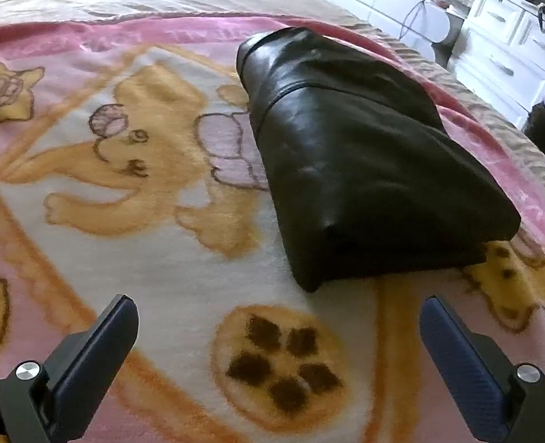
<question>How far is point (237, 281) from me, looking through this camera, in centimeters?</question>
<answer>about 24.2 cm</answer>
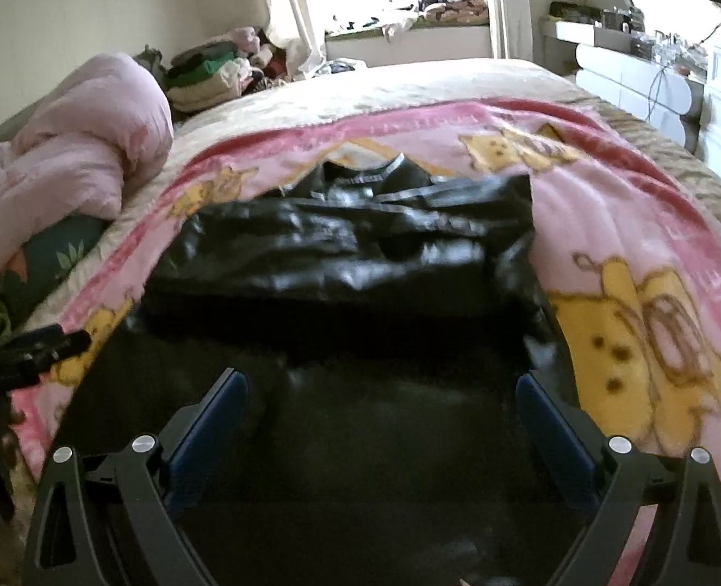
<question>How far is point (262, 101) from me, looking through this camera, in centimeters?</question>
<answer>about 133.6 cm</answer>
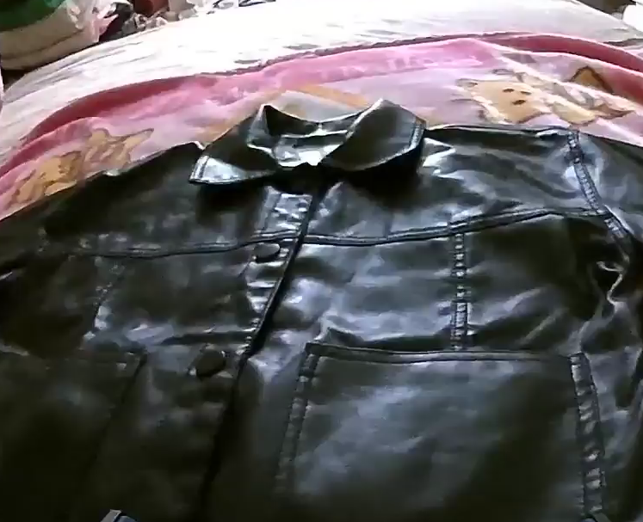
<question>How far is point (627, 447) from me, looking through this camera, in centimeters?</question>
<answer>about 16.9 cm</answer>
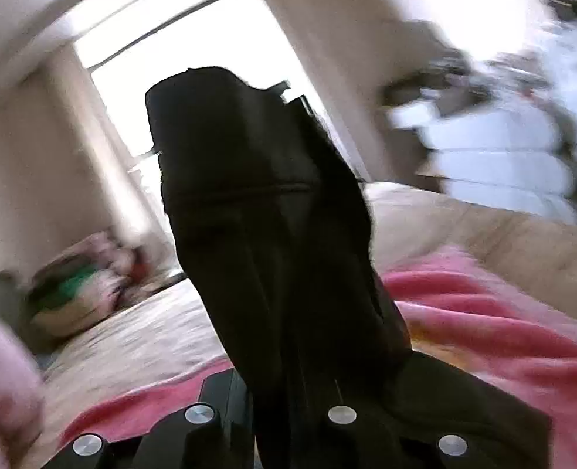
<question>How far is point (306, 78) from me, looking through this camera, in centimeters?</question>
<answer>about 251.7 cm</answer>
